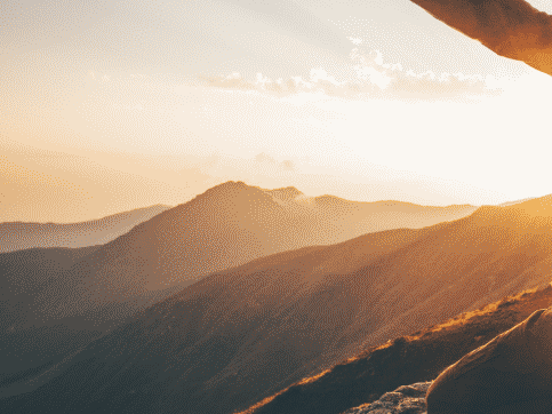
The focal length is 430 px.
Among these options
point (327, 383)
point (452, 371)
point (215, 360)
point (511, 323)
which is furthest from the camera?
point (215, 360)

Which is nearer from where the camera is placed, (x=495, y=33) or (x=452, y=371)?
(x=495, y=33)

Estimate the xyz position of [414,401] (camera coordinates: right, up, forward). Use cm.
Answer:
(116, -159, 351)

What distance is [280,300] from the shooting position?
65.8 m

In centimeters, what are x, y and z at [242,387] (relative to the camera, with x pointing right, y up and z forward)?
(-238, -1885, 5058)

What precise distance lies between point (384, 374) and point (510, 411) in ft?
39.7

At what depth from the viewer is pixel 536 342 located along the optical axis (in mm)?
1935

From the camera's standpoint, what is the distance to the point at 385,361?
13.7m

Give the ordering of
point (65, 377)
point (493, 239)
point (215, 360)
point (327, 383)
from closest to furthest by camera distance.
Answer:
point (327, 383)
point (493, 239)
point (215, 360)
point (65, 377)

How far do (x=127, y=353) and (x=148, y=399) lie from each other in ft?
48.4

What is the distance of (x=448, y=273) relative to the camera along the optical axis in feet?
155

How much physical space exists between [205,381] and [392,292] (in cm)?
2415

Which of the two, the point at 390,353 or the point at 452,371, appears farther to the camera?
the point at 390,353

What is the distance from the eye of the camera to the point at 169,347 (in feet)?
228

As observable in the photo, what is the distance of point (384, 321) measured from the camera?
152 ft

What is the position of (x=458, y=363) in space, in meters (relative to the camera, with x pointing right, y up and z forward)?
(1.02, -0.87, 2.29)

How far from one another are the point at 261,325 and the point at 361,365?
49434 mm

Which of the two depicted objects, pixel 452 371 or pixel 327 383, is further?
pixel 327 383

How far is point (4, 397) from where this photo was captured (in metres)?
79.2

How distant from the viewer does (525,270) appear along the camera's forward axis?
121ft

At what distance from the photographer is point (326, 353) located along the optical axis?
157ft

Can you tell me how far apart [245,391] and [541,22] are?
171ft

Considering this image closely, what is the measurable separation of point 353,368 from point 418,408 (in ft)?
40.4
